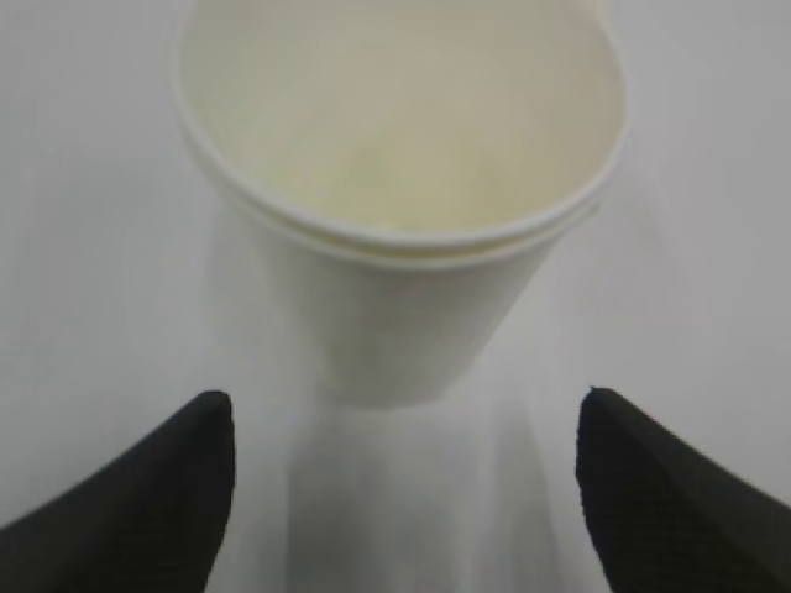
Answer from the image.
> how far to the paper cup seen at (402, 209) from the fingertips
2.8 inches
